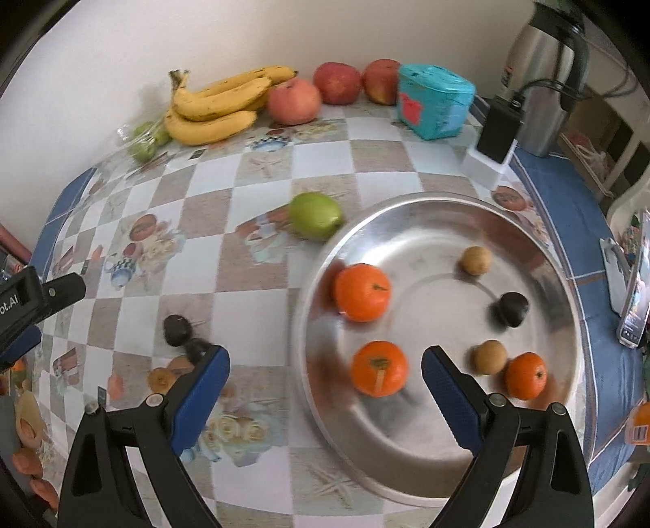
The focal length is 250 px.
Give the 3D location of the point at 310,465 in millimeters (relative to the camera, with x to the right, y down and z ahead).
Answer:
(-9, 131, 140)

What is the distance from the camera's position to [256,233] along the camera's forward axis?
8.71 inches

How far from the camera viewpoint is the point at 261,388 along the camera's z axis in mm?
167

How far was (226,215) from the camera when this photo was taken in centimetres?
23.5

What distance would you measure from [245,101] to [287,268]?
0.819 ft

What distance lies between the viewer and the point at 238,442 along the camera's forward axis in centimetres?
15.0

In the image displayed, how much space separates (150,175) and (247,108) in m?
0.178

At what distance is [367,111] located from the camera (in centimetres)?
29.5

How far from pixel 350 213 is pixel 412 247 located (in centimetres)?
6.4

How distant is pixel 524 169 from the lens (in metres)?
0.233

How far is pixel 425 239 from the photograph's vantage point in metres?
0.197

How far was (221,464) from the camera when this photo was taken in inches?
5.57

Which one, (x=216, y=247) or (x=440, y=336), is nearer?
(x=440, y=336)

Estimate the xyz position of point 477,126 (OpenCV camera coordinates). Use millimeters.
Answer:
(236, -235, 274)

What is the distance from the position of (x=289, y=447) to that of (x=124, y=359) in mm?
185

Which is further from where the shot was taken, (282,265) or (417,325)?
(282,265)

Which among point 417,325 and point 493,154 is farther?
point 493,154

